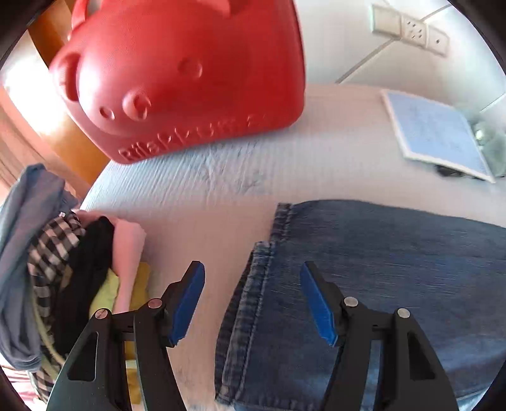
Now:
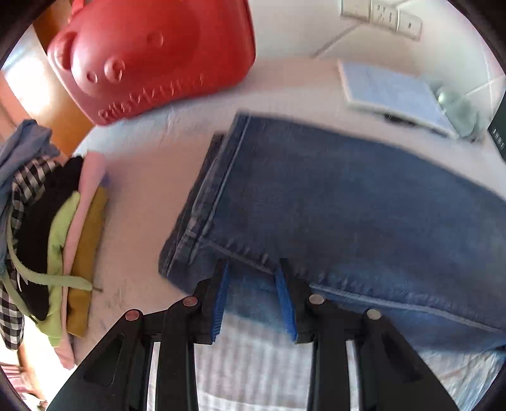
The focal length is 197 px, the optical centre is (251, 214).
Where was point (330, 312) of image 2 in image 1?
on the gripper
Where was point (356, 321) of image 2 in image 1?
on the gripper
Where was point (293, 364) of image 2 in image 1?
hidden
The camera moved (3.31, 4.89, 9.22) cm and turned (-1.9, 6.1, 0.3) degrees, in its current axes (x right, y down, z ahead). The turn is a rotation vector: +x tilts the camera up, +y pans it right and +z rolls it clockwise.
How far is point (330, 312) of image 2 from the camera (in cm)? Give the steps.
Same point in image 1: it moves with the camera, so can't triangulate
Depth ~ 6.6 cm
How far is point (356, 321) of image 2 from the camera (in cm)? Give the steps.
Same point in image 1: it moves with the camera, so can't triangulate
Depth ~ 6.3 cm
